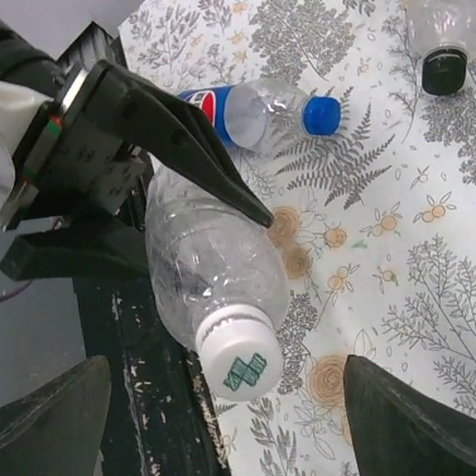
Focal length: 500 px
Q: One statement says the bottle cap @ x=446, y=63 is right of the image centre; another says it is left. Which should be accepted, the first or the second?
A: the first
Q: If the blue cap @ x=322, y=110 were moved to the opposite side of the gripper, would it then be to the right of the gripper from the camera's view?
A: no
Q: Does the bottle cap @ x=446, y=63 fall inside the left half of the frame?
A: no
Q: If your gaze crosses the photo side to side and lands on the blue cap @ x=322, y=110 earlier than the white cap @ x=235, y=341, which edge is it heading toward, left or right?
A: left
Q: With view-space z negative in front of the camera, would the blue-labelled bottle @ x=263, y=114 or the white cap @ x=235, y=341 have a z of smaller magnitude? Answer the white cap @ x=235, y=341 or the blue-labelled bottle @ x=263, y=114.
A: the white cap
